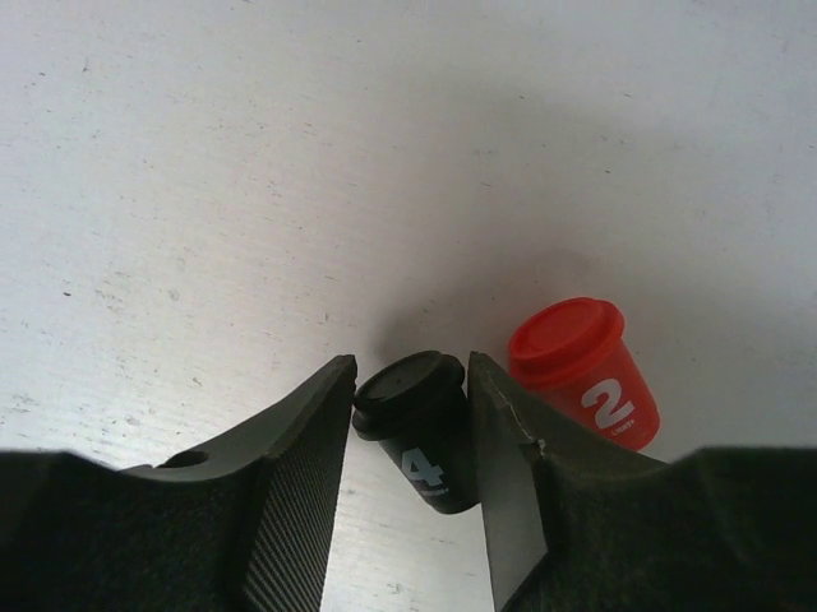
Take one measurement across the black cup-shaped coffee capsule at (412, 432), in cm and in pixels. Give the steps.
Actual size ≈ 4.0 cm
Endpoints: (405, 358), (418, 494)
Size in the image = √((418 − 405)² + (494 − 358)²) = 137 px
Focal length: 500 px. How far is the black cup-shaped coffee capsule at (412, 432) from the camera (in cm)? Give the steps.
Distance = focal length × actual size ÷ size in the image = 500 × 4.0 ÷ 137 = 14.6 cm
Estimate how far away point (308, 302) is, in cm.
16.6
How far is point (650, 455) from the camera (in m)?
0.170
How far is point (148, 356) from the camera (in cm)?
16.6
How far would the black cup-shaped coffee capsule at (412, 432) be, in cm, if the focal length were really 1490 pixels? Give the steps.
Distance = focal length × actual size ÷ size in the image = 1490 × 4.0 ÷ 137 = 43.5 cm
